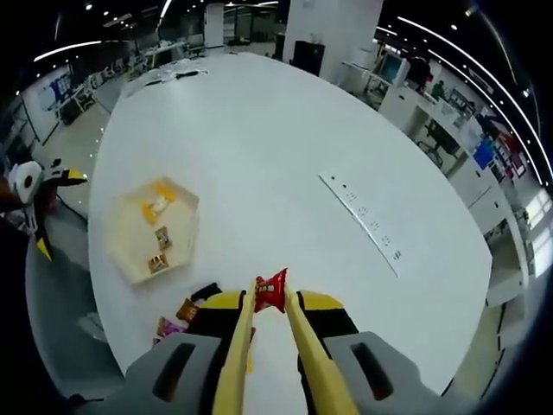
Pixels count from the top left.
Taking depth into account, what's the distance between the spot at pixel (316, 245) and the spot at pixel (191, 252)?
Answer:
22.4 cm
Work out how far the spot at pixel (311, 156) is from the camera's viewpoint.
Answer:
Estimated at 44.8 cm.
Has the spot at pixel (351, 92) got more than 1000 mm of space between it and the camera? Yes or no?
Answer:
yes
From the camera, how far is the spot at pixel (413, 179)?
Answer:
The camera is 46.7 cm from the spot at pixel (413, 179).
